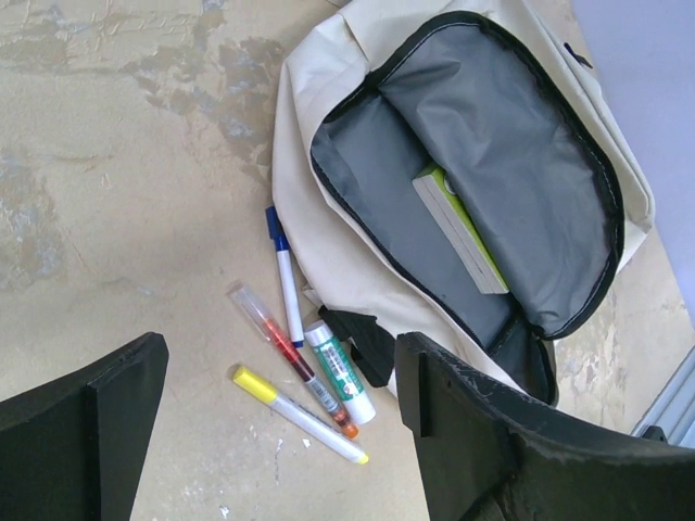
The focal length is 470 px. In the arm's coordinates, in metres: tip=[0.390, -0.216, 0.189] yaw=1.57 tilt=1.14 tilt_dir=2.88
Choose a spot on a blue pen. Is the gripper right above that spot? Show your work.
Blue pen: pixel (276, 233)
Going straight down, the gripper lands at: (164, 362)
Gap right in the picture: about 0.071 m
Gap up in the picture: about 0.094 m
Picture right, in the arm's axes = (cos(yaw), sin(yaw)) = (cos(1.57), sin(1.57)) = (0.001, 1.000)
Picture up, in the arm's axes = (-sin(yaw), cos(yaw)) = (-1.000, 0.001)
Move = gap right * picture right + gap up * picture up = 0.071 * (0.001, 1.000) + 0.094 * (-1.000, 0.001) = (-0.094, 0.071) m
Goal = tip + move = (0.390, -0.216) + (-0.094, 0.071) = (0.296, -0.145) m
Distance to move = sqrt((-0.094)^2 + 0.071^2) = 0.118 m
Lined up (within 0.02 m)? 0.118 >= 0.02, so no
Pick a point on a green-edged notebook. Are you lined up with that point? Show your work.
Green-edged notebook: pixel (430, 183)
Going straight down, the gripper lands at: (164, 362)
Gap right in the picture: about 0.202 m
Gap up in the picture: about 0.151 m
Picture right, in the arm's axes = (cos(yaw), sin(yaw)) = (cos(1.57), sin(1.57)) = (0.001, 1.000)
Picture up, in the arm's axes = (-sin(yaw), cos(yaw)) = (-1.000, 0.001)
Move = gap right * picture right + gap up * picture up = 0.202 * (0.001, 1.000) + 0.151 * (-1.000, 0.001) = (-0.151, 0.202) m
Goal = tip + move = (0.390, -0.216) + (-0.151, 0.202) = (0.239, -0.014) m
Distance to move = sqrt((-0.151)^2 + 0.202^2) = 0.252 m
Lined up (within 0.02 m)? 0.252 >= 0.02, so no
